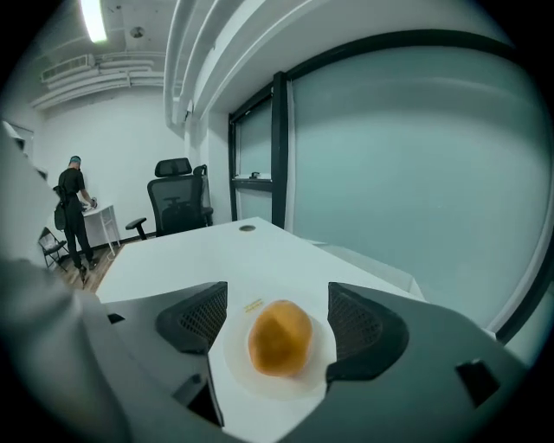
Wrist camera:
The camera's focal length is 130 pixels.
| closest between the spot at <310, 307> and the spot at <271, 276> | The spot at <310, 307> |
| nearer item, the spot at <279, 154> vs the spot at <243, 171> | The spot at <279, 154> |
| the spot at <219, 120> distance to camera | 1.337 m |
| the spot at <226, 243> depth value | 0.409 m |
